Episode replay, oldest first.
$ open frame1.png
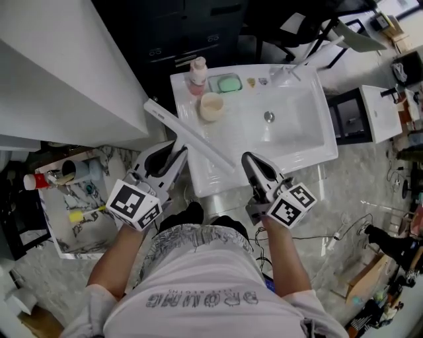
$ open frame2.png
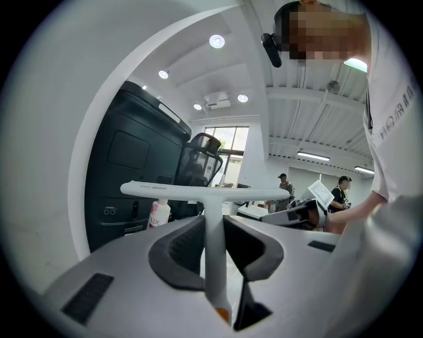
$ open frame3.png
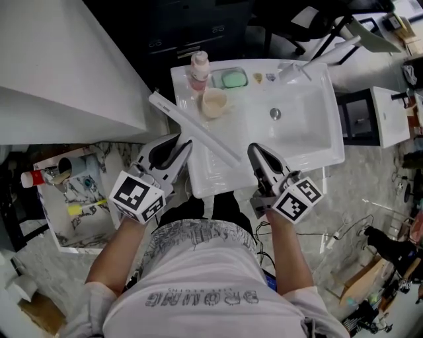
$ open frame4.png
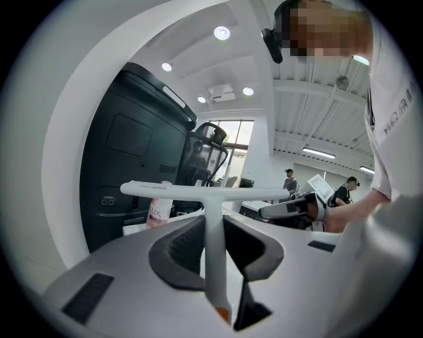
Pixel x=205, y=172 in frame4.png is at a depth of 93.8cm.
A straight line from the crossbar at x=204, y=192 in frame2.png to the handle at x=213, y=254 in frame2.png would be 7.0cm long.
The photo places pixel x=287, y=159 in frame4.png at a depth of 376.8cm.
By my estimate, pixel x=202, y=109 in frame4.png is 574.0cm from the camera.
